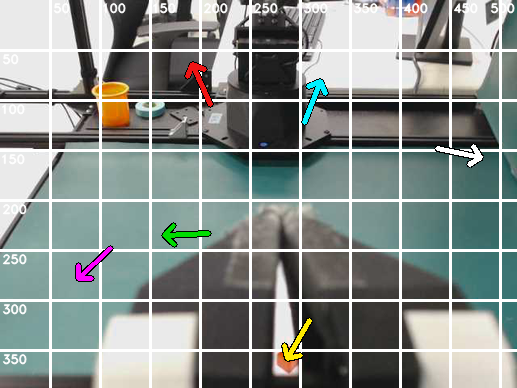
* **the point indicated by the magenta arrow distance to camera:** 55 cm
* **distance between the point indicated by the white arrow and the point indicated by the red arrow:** 117 cm
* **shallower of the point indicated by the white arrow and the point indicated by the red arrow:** the point indicated by the white arrow
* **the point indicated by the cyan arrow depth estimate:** 108 cm
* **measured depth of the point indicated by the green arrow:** 61 cm
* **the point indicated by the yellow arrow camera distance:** 44 cm
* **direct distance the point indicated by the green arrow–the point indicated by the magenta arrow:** 11 cm
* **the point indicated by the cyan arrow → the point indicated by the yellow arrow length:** 75 cm
